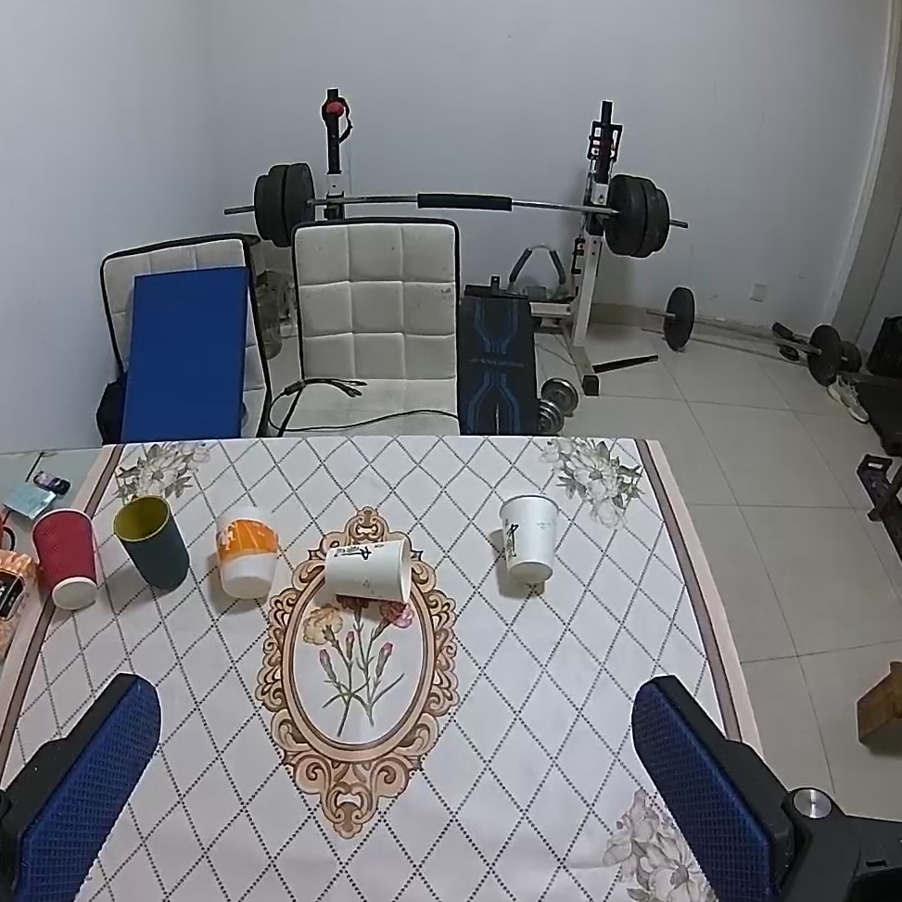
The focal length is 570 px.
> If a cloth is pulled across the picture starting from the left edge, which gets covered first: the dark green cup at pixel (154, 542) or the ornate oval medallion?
The dark green cup.
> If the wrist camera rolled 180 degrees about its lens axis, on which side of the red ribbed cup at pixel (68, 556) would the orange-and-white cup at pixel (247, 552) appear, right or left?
Left.
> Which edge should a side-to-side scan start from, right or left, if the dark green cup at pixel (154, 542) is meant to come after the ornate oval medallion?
Right.
